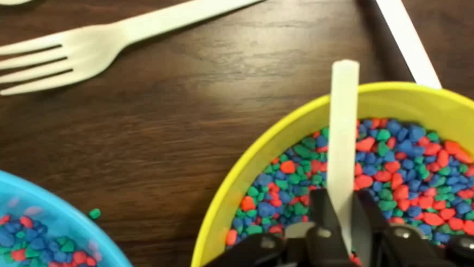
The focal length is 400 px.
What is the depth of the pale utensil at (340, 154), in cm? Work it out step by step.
Real size ≈ 1.2 cm
Endpoints: (327, 154), (355, 155)
Apparent size = √((355 − 327)² + (155 − 154)²) = 28 px
Distance from the camera = focal length × real size / apparent size = 400 × 1.2 / 28 = 17.1 cm
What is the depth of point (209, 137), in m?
0.216
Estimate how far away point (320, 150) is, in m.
0.194
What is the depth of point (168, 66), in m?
0.209
